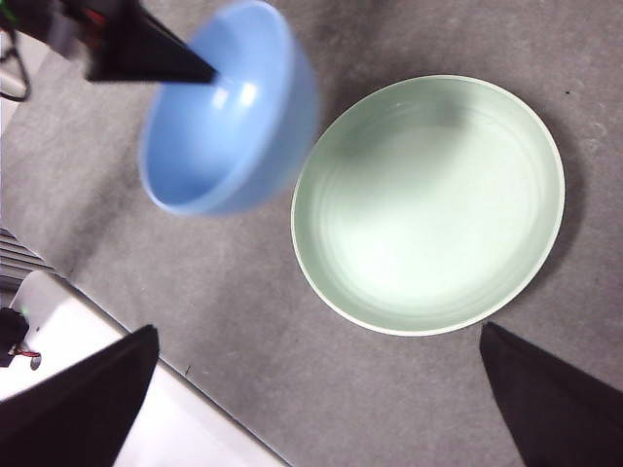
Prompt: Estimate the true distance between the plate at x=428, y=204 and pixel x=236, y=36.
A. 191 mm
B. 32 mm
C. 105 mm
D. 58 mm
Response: A. 191 mm

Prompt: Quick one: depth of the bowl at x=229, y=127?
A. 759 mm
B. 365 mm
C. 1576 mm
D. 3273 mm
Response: B. 365 mm

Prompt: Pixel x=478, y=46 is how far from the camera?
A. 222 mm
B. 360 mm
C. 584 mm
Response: B. 360 mm

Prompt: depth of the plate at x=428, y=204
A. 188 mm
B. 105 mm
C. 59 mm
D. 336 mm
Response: D. 336 mm

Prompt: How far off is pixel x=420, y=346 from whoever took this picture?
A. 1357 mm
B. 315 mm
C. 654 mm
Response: B. 315 mm

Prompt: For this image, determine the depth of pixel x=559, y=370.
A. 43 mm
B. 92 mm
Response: B. 92 mm

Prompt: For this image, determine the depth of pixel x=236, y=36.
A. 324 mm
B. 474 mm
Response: A. 324 mm

